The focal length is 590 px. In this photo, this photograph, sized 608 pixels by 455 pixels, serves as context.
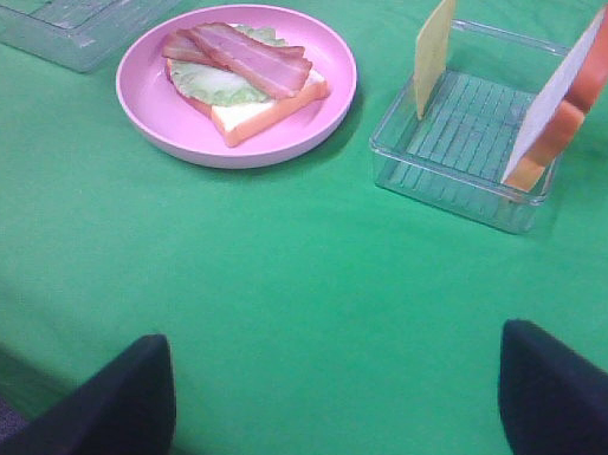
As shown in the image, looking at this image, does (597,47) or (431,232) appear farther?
(431,232)

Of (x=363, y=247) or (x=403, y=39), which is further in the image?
(x=403, y=39)

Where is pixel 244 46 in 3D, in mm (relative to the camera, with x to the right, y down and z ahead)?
(-53, -161, 526)

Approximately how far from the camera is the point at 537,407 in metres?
0.102

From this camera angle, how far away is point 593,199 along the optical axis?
17.95 inches

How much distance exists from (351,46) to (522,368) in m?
0.513

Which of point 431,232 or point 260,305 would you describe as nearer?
point 260,305

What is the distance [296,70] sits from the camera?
19.56 inches

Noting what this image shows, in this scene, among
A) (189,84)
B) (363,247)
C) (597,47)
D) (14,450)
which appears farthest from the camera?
(189,84)

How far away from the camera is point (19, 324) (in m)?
0.392

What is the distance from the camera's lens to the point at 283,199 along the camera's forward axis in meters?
0.455

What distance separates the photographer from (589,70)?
36.3 cm

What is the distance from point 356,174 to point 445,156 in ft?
0.253

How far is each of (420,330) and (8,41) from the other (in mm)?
470

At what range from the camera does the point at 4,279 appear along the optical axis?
1.345 feet

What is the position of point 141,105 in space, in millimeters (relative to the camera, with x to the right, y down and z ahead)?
(-137, -103, 504)

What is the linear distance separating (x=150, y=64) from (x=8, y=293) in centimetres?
23.9

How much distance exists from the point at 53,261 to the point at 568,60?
0.397 m

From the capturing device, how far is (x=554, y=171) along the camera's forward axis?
1.358 feet

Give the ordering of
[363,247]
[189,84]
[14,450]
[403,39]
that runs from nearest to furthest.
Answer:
[14,450] → [363,247] → [189,84] → [403,39]

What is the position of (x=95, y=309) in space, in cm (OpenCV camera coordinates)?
(-13.6, 5.3, 39.6)

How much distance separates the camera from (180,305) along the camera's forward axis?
1.301 ft

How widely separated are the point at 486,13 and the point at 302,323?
41.6 centimetres
